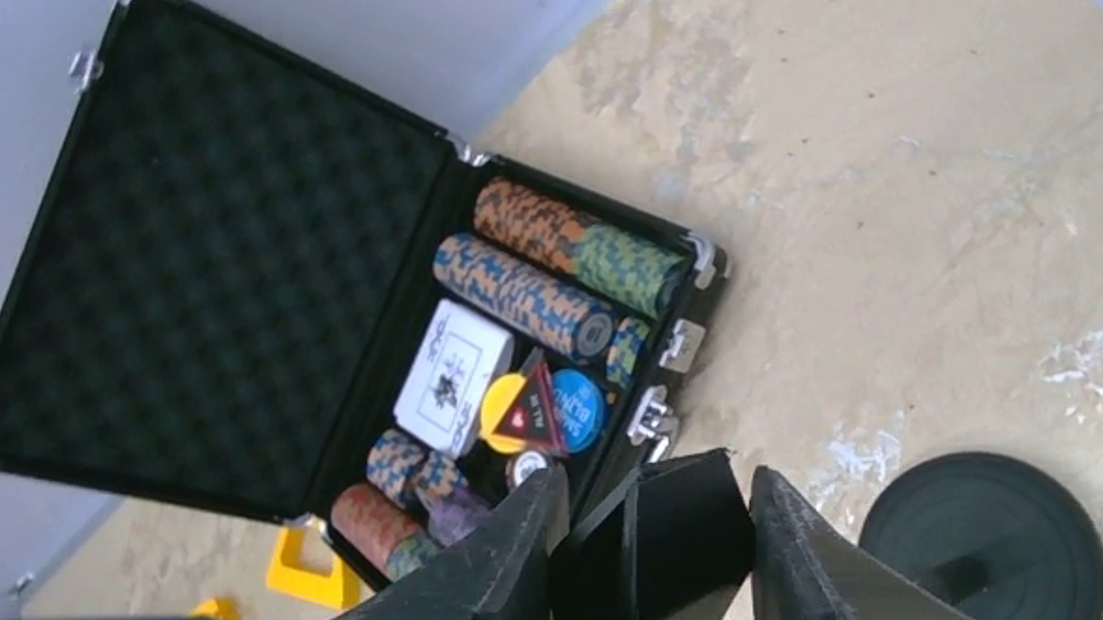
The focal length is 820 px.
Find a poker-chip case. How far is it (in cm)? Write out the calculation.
Position in the image: (197, 356)
Edges: (284, 519), (419, 117)
Apparent span = √((419 - 284)² + (519 - 117)²) = 424 px
Physical span ≈ 29.6 cm
Depth = focal length · physical span / apparent span = 820 · 29.6 / 424 = 57.2 cm
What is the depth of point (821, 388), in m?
0.437
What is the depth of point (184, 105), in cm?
46.8
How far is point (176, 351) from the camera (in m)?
0.513
